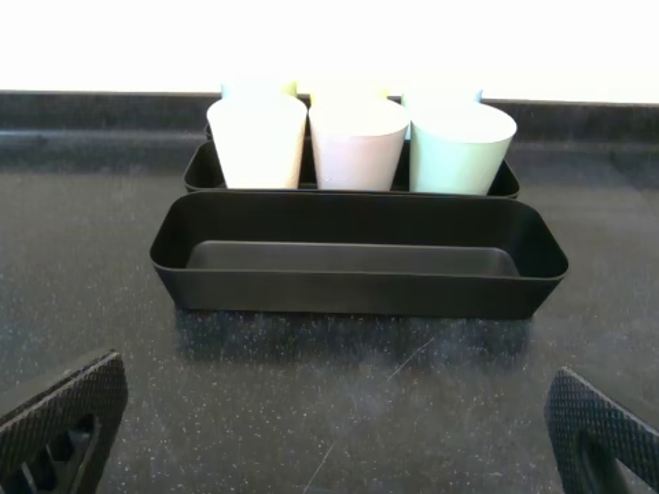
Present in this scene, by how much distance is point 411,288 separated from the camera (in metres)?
0.27

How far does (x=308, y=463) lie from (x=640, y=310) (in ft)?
0.81

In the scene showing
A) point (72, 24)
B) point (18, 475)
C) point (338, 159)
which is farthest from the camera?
point (72, 24)

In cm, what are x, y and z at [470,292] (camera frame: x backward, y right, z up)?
(-27.0, 8.4, -2.8)

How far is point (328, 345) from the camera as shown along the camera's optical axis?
10.90 inches

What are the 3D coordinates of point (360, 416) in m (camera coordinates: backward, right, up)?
(-0.240, 0.017, -0.091)

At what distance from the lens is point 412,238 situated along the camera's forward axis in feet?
1.15

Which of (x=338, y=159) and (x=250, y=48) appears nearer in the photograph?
(x=338, y=159)

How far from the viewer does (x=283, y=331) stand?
0.28 meters

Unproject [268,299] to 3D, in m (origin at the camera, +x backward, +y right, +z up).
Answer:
(-0.282, -0.039, -0.034)

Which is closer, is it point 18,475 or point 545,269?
point 18,475

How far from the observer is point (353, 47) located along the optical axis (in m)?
0.44

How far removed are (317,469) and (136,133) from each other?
0.43 m

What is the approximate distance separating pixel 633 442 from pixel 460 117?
0.32 metres

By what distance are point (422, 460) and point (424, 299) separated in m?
0.09

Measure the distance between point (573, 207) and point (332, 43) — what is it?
275mm

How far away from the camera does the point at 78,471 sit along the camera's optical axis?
0.09m

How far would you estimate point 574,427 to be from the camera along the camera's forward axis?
8.4 centimetres

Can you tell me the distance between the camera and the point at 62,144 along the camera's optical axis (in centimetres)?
48.2

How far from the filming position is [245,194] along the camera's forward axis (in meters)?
0.32

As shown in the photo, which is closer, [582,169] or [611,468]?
[611,468]

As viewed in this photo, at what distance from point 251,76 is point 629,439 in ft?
1.39

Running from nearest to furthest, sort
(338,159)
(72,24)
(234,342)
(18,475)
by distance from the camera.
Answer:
(18,475) → (234,342) → (338,159) → (72,24)
